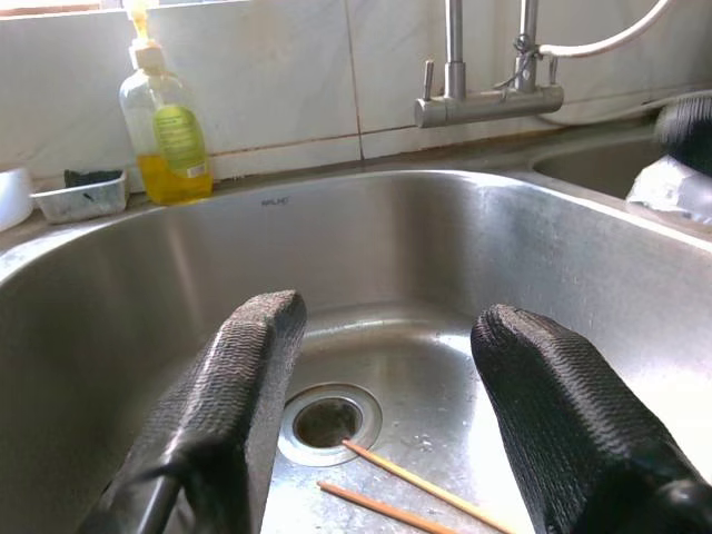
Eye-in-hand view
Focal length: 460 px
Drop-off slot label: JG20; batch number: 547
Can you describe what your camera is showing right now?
I see a stainless steel sink between my two black textured gripper fingers, with two thin wooden sticks near the drain, a bottle of yellow liquid on the back edge and a metal faucet against the tiled wall.

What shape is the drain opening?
Round

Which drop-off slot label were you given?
The drop-off slot label is JG20.

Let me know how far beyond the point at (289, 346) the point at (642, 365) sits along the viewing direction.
Close to 21.9 centimeters.

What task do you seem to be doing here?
I seem to be picking up or placing thin wooden sticks in the sink.

